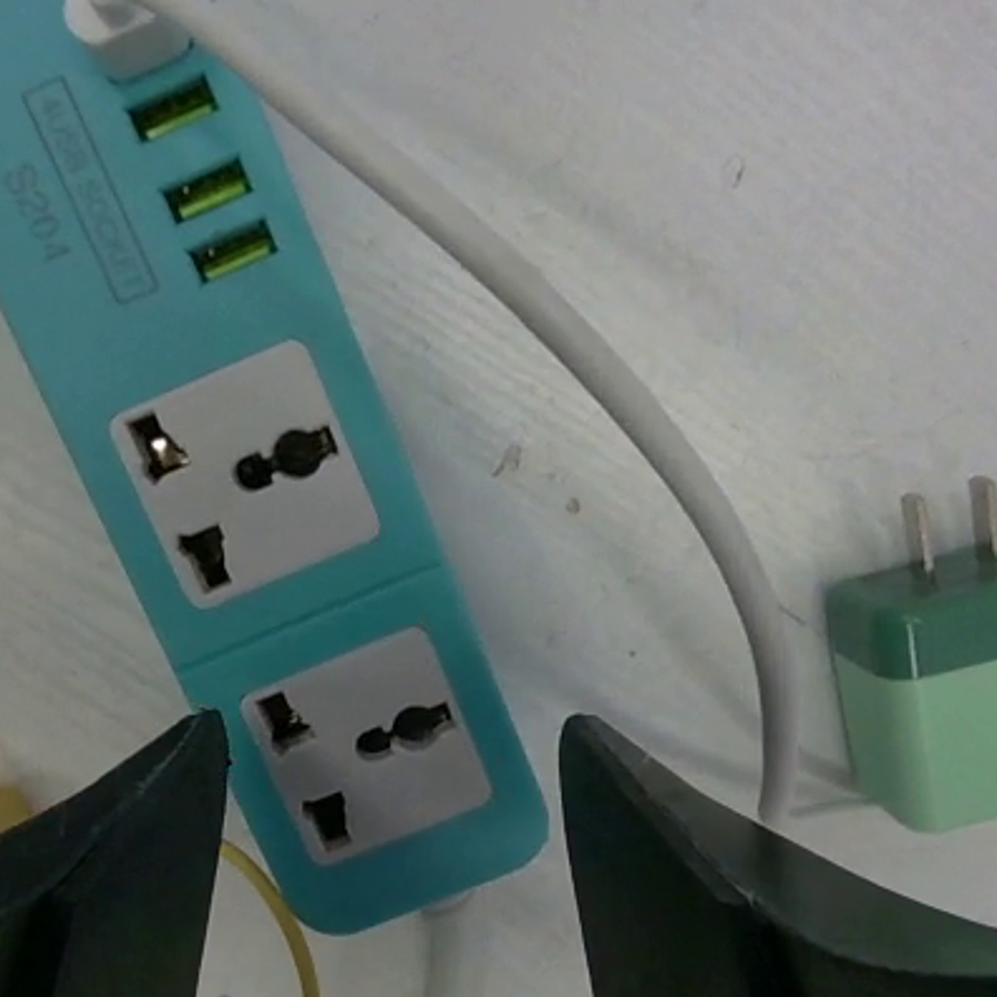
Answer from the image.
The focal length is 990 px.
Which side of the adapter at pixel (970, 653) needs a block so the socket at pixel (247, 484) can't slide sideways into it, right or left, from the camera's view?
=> Left
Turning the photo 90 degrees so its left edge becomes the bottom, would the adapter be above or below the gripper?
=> Above
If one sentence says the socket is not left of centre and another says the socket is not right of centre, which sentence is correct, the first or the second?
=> The second
